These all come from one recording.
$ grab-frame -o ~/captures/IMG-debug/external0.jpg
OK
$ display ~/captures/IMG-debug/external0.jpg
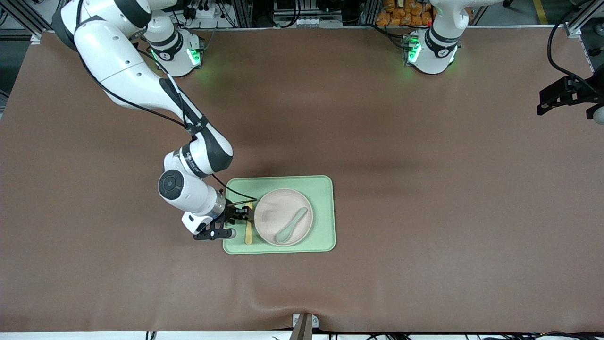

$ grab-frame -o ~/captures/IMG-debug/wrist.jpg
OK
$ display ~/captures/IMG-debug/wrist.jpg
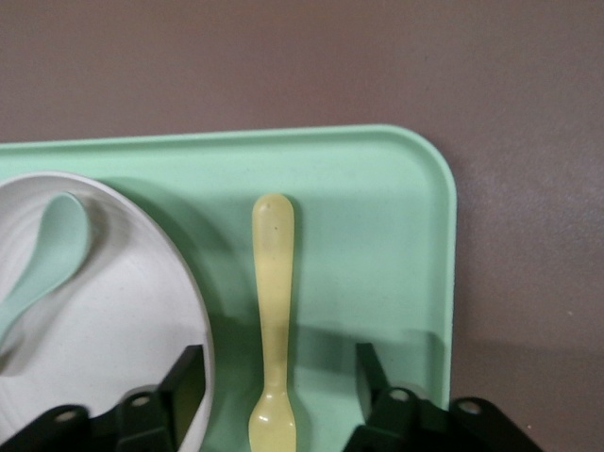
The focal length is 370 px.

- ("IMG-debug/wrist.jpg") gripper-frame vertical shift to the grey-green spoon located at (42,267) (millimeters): 31 up
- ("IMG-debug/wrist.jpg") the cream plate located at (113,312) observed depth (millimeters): 215
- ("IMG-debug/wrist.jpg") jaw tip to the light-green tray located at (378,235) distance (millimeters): 73
